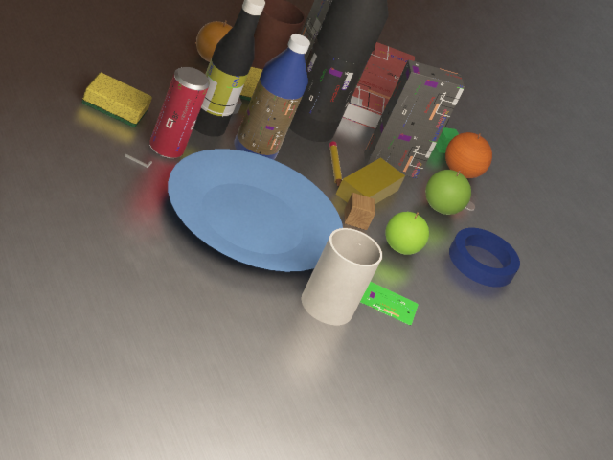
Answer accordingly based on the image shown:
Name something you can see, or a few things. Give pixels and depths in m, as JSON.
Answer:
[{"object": "block", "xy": [359, 211], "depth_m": 2.123}, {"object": "box", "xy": [415, 117], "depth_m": 2.230}]

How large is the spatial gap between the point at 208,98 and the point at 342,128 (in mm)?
283

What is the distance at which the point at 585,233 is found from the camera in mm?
2363

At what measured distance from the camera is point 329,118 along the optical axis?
88.97 inches

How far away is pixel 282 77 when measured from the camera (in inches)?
82.59

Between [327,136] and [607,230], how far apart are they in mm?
507

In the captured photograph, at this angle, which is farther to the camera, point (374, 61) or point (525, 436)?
point (374, 61)

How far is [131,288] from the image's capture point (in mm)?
1857

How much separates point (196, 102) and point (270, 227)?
0.209m

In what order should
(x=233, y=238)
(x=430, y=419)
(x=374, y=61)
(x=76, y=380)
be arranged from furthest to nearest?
(x=374, y=61), (x=233, y=238), (x=430, y=419), (x=76, y=380)

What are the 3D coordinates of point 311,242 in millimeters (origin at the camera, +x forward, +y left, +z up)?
(2058, -8, -19)

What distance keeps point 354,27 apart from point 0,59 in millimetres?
535

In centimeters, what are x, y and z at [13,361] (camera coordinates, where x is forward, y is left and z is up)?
(168.4, 34.5, -15.5)

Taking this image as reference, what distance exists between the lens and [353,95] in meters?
2.378

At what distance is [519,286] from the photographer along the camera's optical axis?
2.177m

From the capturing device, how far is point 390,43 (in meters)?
2.630

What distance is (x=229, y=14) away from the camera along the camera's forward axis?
2499 mm

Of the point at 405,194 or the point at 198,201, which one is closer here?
the point at 198,201
